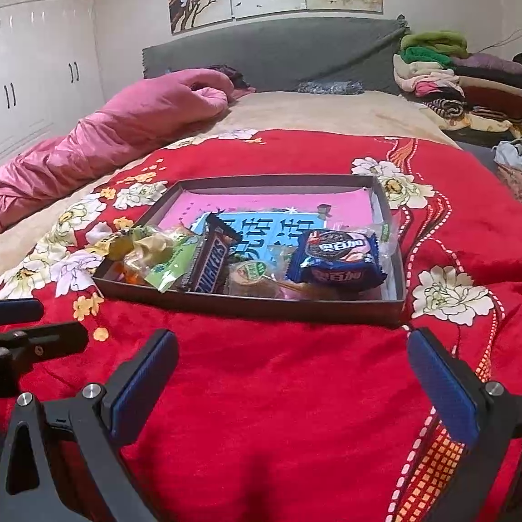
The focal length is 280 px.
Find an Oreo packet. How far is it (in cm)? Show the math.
Location: (329, 258)
Edge pixels: (292, 255), (379, 264)
Apparent span = √((379 − 292)² + (264 − 255)²) = 87 px
Real span ≈ 6.4 cm
Distance = focal length × real span / apparent span = 280 × 6.4 / 87 = 20.6 cm
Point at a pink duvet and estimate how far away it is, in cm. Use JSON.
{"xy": [148, 115], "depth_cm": 69.1}
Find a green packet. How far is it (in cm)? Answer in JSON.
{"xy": [170, 271], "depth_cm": 23.1}
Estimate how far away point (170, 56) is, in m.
1.76
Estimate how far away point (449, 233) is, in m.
0.28
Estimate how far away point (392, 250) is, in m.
0.24
